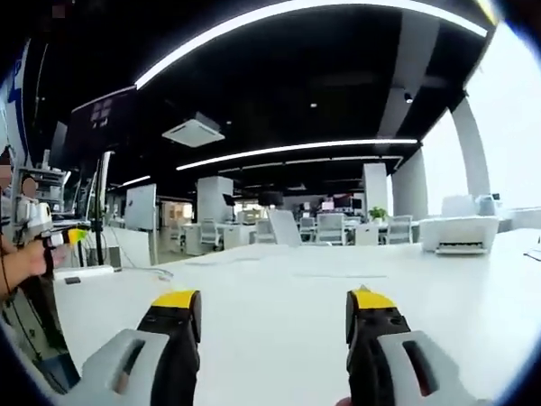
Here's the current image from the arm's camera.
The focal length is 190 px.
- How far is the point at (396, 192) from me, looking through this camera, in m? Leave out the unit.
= 5.29
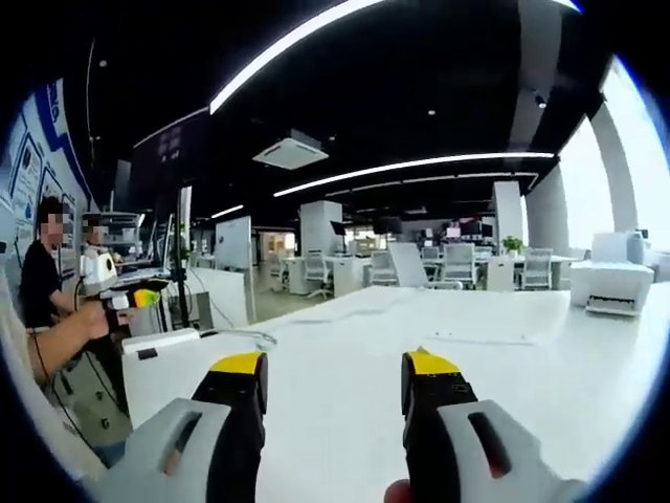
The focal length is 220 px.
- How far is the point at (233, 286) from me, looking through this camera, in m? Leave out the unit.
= 1.95
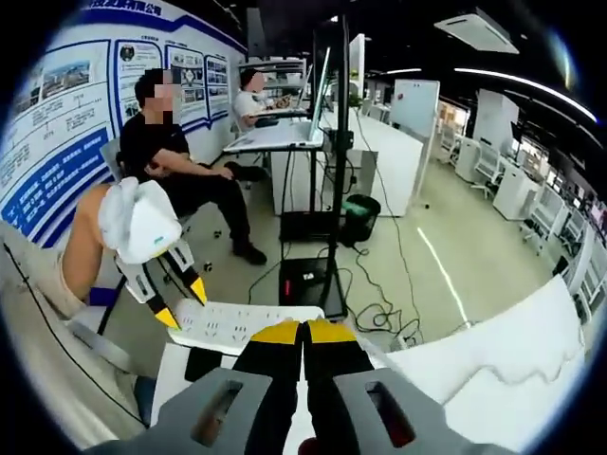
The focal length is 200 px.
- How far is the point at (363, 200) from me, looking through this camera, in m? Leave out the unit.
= 1.47
